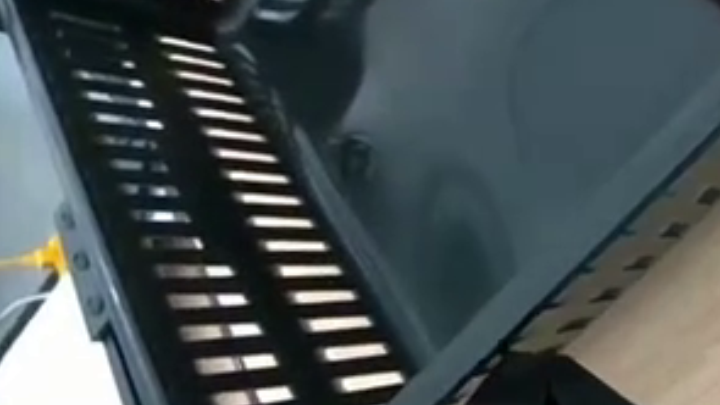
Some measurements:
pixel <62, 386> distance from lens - 0.334 meters
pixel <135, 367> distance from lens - 0.135 meters
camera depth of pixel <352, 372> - 0.152 meters
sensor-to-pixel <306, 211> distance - 0.183 meters
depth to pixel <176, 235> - 0.159 meters
